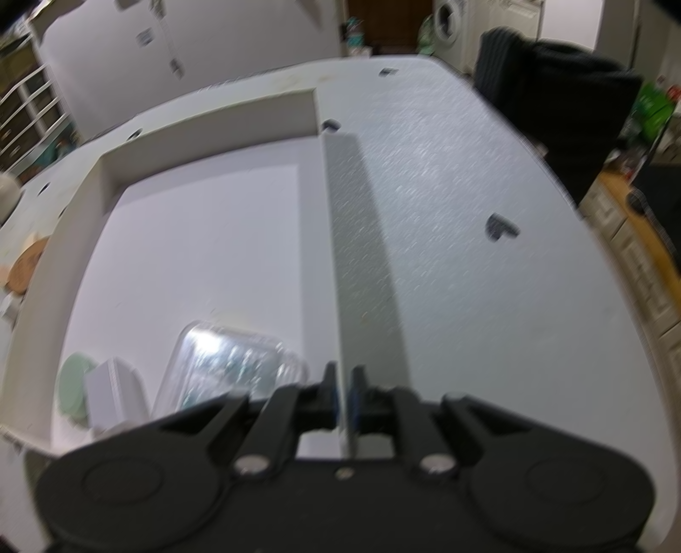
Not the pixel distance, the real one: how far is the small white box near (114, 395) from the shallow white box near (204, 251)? Roughly 5.1 inches
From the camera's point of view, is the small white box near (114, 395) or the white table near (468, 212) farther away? The white table
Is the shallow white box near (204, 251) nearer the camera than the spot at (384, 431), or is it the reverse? The spot at (384, 431)
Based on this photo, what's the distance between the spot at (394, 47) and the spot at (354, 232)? Roughly 126.6 inches
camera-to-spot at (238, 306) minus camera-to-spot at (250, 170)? Roughly -3.0 inches
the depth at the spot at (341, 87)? Roughly 14.5 inches
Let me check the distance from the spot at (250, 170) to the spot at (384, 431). Roughly 10.5 inches
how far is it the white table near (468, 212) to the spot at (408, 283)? Roughly 3.3 inches
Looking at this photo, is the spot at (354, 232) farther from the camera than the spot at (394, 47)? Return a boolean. False
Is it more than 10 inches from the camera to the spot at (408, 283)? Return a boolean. False
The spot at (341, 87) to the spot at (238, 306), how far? Roughly 13.5 inches
